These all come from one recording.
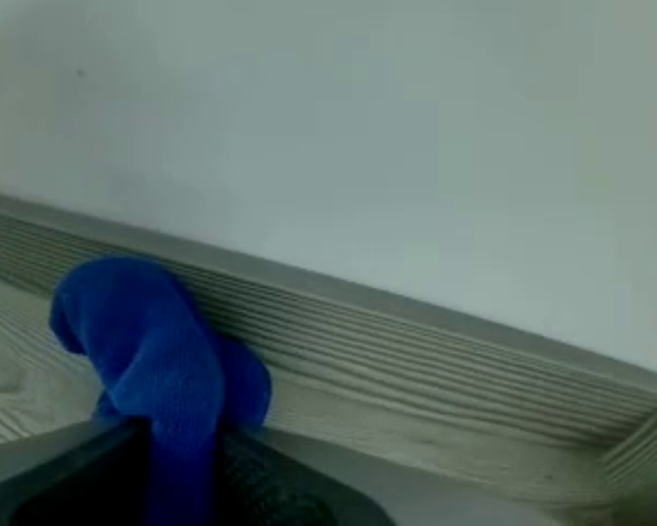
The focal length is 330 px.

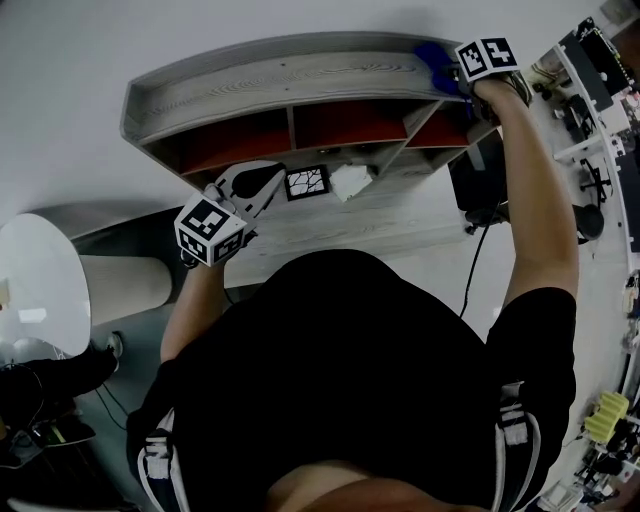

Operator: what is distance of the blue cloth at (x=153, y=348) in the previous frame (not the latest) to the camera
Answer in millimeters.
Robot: Around 92 mm
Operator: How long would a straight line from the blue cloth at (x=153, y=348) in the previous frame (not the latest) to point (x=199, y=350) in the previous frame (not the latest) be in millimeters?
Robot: Around 15 mm
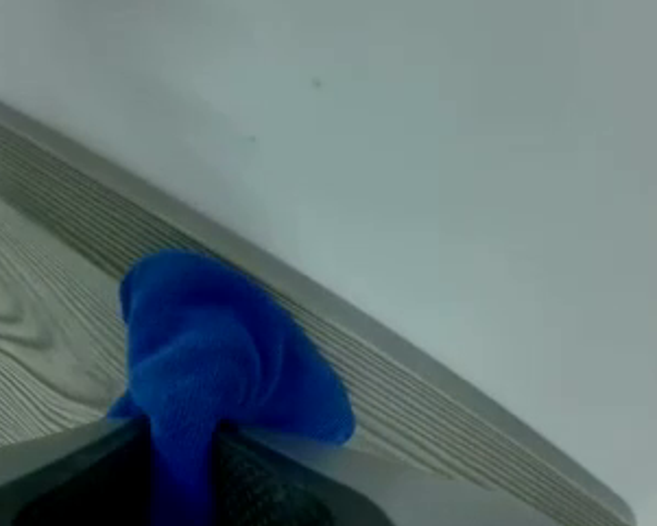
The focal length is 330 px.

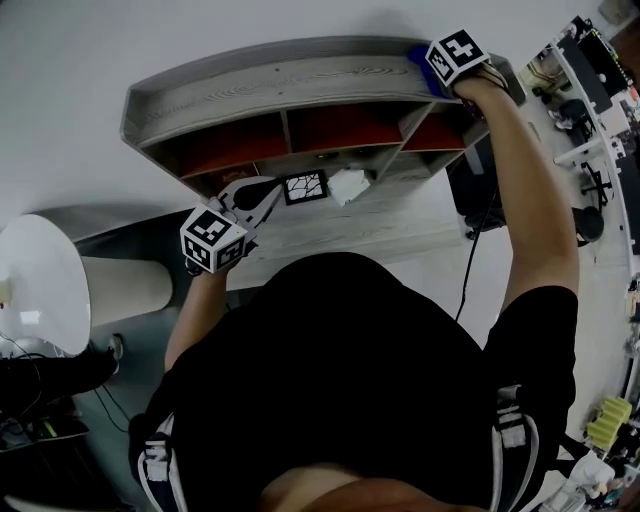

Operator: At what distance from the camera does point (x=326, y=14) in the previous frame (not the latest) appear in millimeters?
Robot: Around 70 mm
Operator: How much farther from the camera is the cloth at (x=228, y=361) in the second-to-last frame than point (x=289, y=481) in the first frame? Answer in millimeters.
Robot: 31 mm
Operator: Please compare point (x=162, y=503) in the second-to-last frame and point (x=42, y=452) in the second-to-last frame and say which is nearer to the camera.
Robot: Point (x=42, y=452) in the second-to-last frame
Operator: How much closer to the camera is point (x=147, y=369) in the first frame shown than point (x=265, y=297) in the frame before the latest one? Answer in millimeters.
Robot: 24 mm
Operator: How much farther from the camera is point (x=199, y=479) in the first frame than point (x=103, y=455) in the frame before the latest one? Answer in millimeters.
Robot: 22 mm
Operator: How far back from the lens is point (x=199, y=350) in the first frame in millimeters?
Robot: Around 97 mm
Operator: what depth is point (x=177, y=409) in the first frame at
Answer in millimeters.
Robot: Around 85 mm
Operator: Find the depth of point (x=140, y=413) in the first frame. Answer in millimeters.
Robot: Around 82 mm
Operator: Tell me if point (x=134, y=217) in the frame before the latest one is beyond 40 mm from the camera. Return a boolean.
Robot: True
